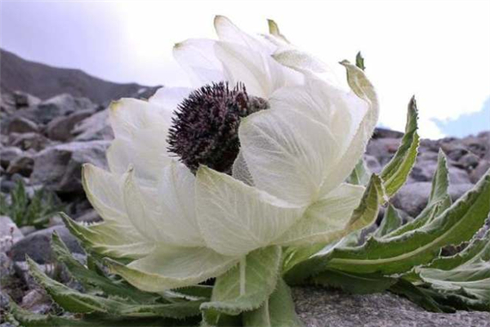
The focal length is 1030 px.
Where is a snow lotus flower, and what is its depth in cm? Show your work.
Position in the image: (257, 179)
Endpoints: (91, 248), (365, 76)
Size in the image = √((365 − 91)² + (248 − 76)²) = 324 px
Physical size ≈ 16.5 cm
Distance from the camera = focal length × physical size ÷ size in the image = 1030 × 16.5 ÷ 324 = 52.5 cm
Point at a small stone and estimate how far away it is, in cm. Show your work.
Position in the image: (43, 245)
Endpoints: (10, 253), (76, 239)
Size in the image = √((76 − 10)² + (253 − 239)²) = 67 px
Physical size ≈ 7.1 cm
Distance from the camera = focal length × physical size ÷ size in the image = 1030 × 7.1 ÷ 67 = 109.1 cm
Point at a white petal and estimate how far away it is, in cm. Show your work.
Position in the image: (361, 132)
Endpoints: (327, 192), (363, 71)
Size in the image = √((363 − 327)² + (192 − 71)²) = 126 px
Physical size ≈ 6.4 cm
Distance from the camera = focal length × physical size ÷ size in the image = 1030 × 6.4 ÷ 126 = 52.3 cm
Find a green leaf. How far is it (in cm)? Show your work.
Position in the image: (107, 304)
Endpoints: (35, 279), (197, 314)
Size in the image = √((197 − 35)² + (314 − 279)²) = 166 px
Physical size ≈ 9.0 cm
Distance from the camera = focal length × physical size ÷ size in the image = 1030 × 9.0 ÷ 166 = 55.8 cm
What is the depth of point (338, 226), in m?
0.515
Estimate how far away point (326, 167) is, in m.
0.519
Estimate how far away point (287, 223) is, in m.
0.515
